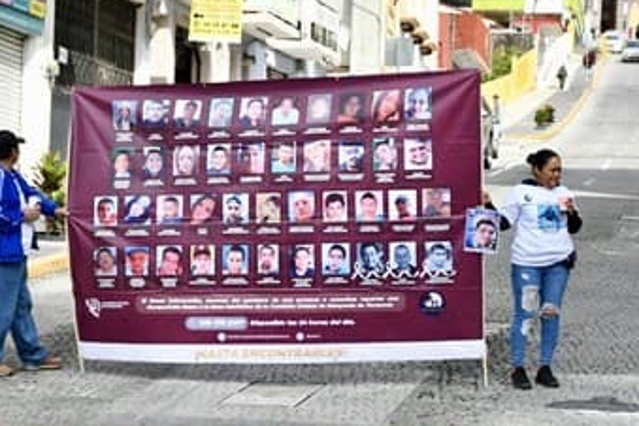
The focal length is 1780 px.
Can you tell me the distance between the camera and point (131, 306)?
1284 cm

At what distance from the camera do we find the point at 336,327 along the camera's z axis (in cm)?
1255

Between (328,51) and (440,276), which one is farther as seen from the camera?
(328,51)

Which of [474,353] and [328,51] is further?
[328,51]

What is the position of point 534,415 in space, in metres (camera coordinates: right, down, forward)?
(1.36, 1.29, 11.30)

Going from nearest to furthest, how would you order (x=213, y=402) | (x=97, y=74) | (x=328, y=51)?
(x=213, y=402)
(x=97, y=74)
(x=328, y=51)

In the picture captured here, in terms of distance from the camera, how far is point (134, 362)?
519 inches

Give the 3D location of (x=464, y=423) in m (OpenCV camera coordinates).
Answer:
(0.90, 1.31, 11.08)

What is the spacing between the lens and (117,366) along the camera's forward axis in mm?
13403

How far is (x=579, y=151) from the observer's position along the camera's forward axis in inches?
2081

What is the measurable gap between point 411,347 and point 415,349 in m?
0.03

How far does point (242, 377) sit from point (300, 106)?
6.71 feet

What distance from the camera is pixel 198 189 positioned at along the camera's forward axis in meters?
12.8

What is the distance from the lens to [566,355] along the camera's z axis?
1390 centimetres

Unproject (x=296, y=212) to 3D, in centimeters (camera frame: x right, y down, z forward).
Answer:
(-16, -1, 1261)

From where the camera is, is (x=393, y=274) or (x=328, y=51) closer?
(x=393, y=274)

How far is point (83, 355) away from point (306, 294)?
5.67ft

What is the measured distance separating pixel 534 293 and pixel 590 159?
119 feet

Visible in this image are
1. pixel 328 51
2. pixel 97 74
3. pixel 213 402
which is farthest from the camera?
pixel 328 51

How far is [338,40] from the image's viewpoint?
49145mm

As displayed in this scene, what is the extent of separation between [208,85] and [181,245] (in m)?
1.17

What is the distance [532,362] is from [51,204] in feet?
12.5

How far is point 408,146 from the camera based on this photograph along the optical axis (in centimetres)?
1241
